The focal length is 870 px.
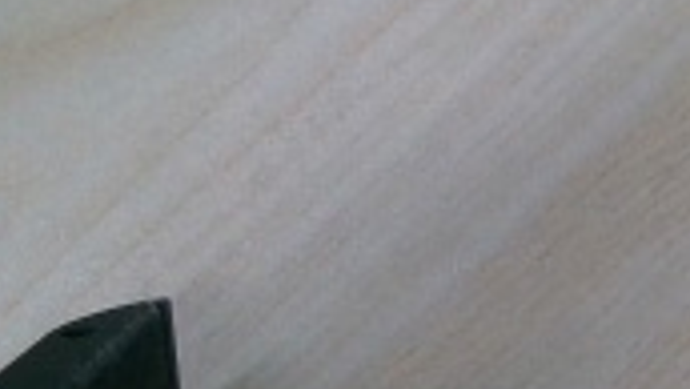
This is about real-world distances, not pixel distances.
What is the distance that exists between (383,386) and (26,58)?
6.8 cm

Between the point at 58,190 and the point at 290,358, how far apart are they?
39 millimetres

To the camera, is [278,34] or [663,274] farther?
[278,34]

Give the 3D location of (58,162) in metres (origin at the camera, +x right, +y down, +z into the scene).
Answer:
(-0.037, -0.004, 0.123)

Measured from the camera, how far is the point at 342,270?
0.112m

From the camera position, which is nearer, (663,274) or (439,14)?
(663,274)

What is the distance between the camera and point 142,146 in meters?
0.122

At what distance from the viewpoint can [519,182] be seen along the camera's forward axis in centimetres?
11.4

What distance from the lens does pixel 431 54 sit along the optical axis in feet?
0.406

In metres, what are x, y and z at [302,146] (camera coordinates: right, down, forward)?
(-0.005, -0.006, 0.120)

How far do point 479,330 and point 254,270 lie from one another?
0.097 feet

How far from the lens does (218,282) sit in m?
0.113

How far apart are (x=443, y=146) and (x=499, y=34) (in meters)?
0.019

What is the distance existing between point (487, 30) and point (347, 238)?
37mm

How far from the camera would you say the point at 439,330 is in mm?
107

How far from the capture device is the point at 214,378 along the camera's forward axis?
10.8cm

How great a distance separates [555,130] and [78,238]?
0.064m

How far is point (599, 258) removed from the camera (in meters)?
0.108

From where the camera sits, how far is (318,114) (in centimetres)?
12.2

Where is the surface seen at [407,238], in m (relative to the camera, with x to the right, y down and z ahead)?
(0.008, 0.006, 0.112)
